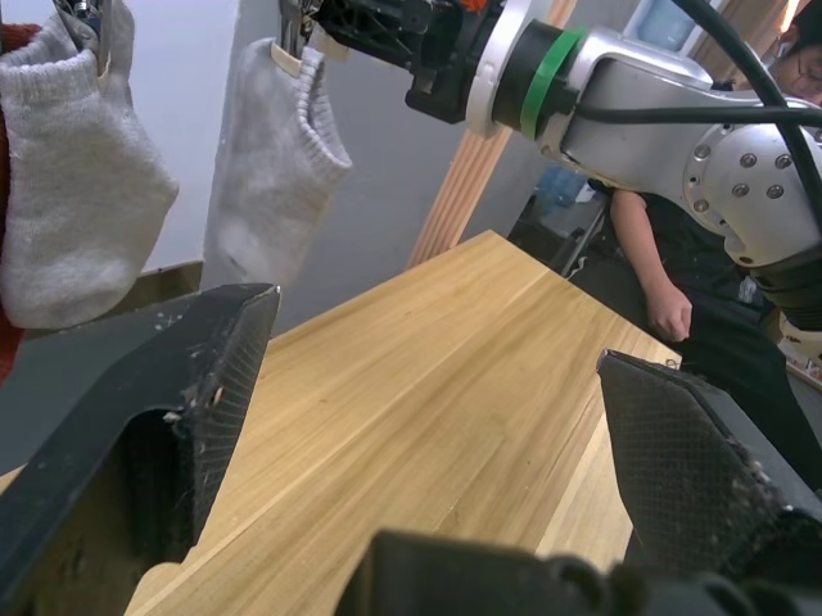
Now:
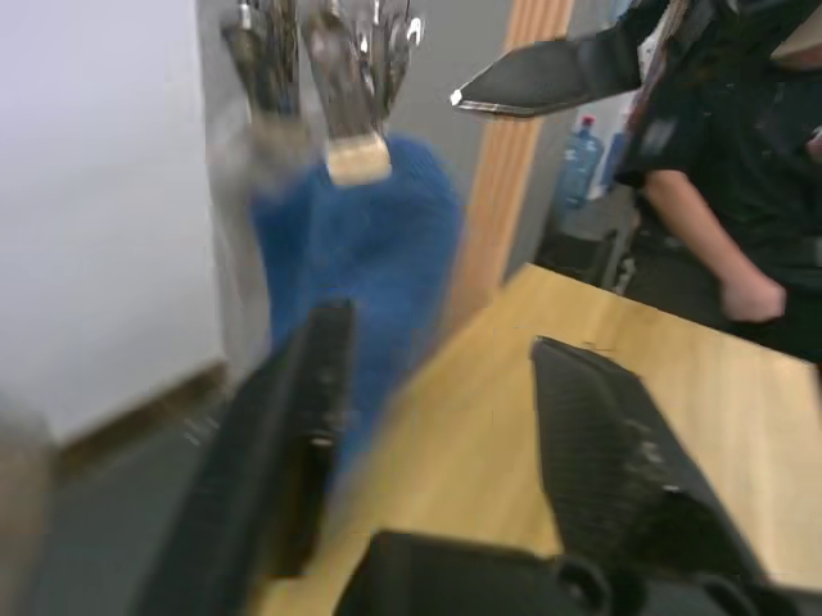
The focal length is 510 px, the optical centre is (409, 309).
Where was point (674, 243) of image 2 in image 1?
[621, 253]
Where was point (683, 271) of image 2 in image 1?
[625, 277]
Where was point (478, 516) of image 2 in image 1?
[401, 387]
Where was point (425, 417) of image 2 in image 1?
[378, 318]
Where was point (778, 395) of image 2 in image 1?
hidden
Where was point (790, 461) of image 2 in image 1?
hidden
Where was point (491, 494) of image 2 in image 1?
[413, 376]
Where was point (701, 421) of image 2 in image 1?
[579, 366]
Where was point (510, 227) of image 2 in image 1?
[480, 196]
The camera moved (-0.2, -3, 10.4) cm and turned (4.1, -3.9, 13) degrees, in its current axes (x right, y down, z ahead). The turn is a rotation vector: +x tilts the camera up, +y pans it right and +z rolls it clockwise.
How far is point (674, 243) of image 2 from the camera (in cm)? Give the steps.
Same point in image 1: (621, 253)
Lens distortion: small
Without the rotation = (621, 253) rotated by (-4.1, 3.9, -13) degrees = (646, 237)
Shift in x = 646 − 674 = -28 px
Pixels from centre = 646 − 409 = 237 px
Depth = (focal length × move right − pixels from centre × move ahead) ÷ shift = (510 × (-0.2) − 237 × 10.4) ÷ (-28) = (-102 − 2464.8) ÷ (-28) = -2566.8 ÷ (-28) = 91.7 cm
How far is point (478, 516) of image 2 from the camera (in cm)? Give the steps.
Same point in image 1: (401, 387)
Lens distortion: small
Without the rotation = (401, 387) rotated by (-4.1, 3.9, -13) degrees = (458, 421)
Shift in y = 421 − 516 = -95 px
Pixels from centre = 421 − 309 = 112 px
Depth = (focal length × move down − pixels from centre × move ahead) ÷ shift = (510 × (-3) − 112 × 10.4) ÷ (-95) = (-1530 − 1164.8) ÷ (-95) = -2694.8 ÷ (-95) = 28.4 cm
